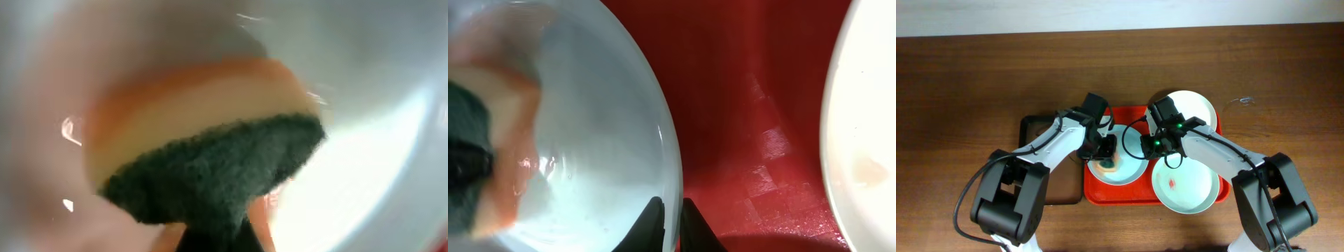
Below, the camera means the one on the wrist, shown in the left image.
* **less depth (the sponge at 203,158 vs the point at 312,235):** the sponge at 203,158
* **the point at 372,202 range from camera:** 14 cm
* **sensor-to-point at 371,124 distance:** 11 cm
* **the sponge at 203,158 to the point at 312,235 straight line:** 9 cm
* **range the point at 371,124 to the point at 372,202:** 5 cm
